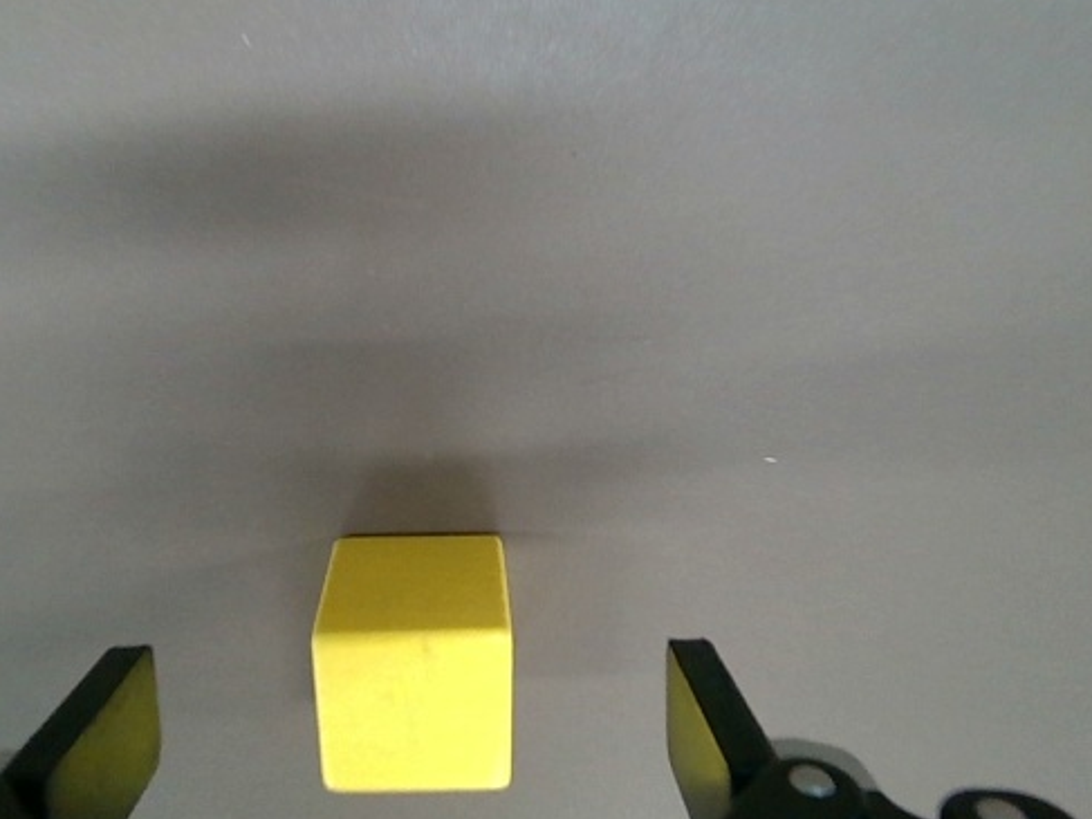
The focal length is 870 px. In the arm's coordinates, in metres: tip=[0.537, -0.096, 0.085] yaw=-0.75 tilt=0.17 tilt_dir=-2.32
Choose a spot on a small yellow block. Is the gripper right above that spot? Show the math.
Small yellow block: pixel (411, 660)
Where the gripper would land: (428, 464)
Offset right in the picture ≈ -0.003 m
Offset up in the picture ≈ -0.030 m
Picture right, in the arm's axes = (cos(yaw), sin(yaw)) = (cos(-0.75), sin(-0.75)) = (0.732, -0.682)
Picture up, in the arm's axes = (-sin(yaw), cos(yaw)) = (0.682, 0.732)
Move = offset right · picture right + offset up · picture up = -0.003 · (0.732, -0.682) + (-0.030) · (0.682, 0.732) = (-0.023, -0.020) m
Target = tip + move = (0.537, -0.096) + (-0.023, -0.020) = (0.514, -0.116) m
Distance to move = √((-0.023)² + (-0.020)²) = 0.030 m
Lined up (within 0.02 m)? 0.030 ≥ 0.02, so no
